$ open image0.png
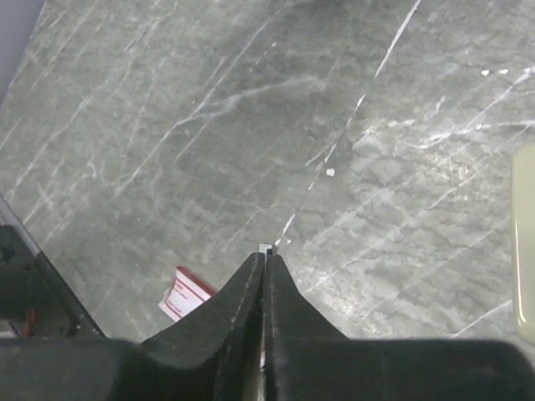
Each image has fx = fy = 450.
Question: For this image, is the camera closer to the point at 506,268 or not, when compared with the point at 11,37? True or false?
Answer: true

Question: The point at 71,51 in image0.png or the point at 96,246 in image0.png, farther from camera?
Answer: point at 71,51 in image0.png

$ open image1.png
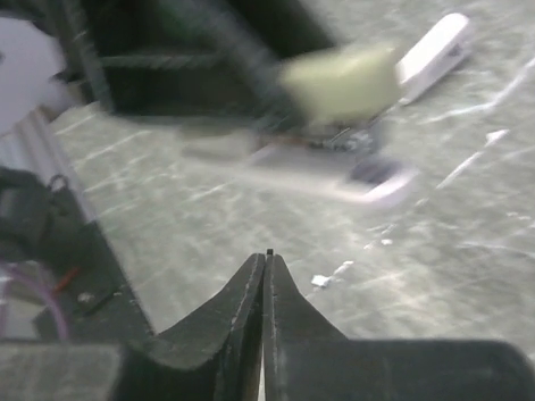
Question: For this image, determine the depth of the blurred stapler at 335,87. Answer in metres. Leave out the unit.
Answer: 0.139

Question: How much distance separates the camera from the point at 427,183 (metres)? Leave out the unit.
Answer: 0.464

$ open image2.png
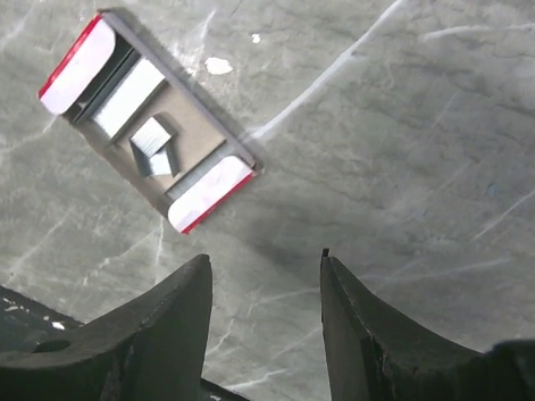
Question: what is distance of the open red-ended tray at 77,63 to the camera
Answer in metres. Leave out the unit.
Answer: 0.144

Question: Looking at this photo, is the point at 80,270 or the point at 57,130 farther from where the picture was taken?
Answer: point at 80,270

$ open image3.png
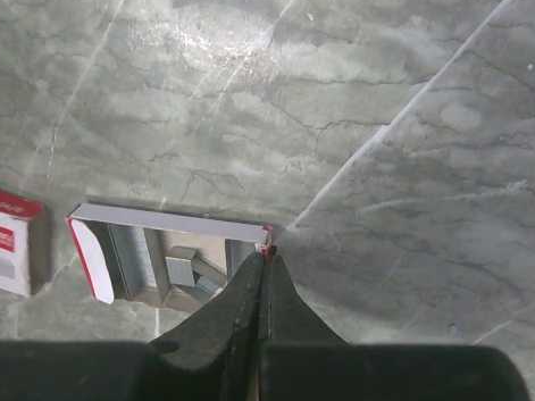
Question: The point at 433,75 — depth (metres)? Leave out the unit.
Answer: 0.112

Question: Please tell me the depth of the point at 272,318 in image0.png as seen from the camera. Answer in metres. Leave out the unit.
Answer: 0.090

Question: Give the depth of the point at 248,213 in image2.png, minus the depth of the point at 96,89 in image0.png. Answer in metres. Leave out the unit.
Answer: -0.350

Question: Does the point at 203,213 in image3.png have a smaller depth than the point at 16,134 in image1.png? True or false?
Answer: true

